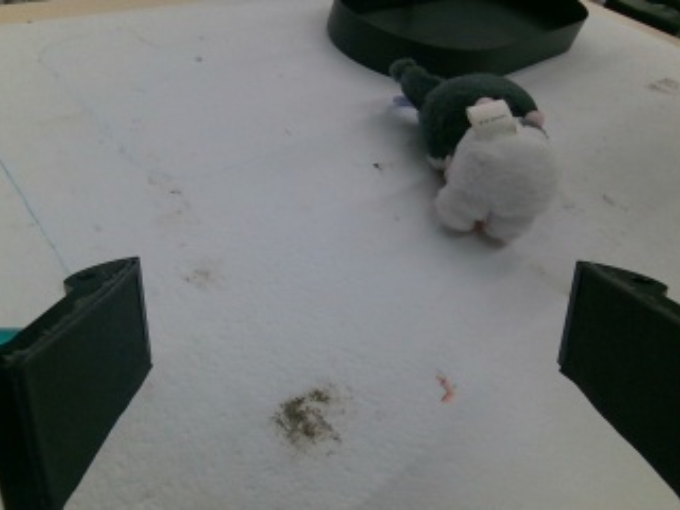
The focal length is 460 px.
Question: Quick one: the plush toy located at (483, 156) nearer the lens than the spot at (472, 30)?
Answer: Yes.

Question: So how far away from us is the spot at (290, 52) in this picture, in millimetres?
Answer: Estimated at 349 millimetres.

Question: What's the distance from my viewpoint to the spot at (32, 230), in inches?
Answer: 7.2 inches, roughly.

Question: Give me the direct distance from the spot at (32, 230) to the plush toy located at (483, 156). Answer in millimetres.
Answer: Roughly 197 millimetres.

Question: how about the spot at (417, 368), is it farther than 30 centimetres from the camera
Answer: No.

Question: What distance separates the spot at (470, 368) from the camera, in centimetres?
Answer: The spot at (470, 368) sits about 18.5 centimetres away.

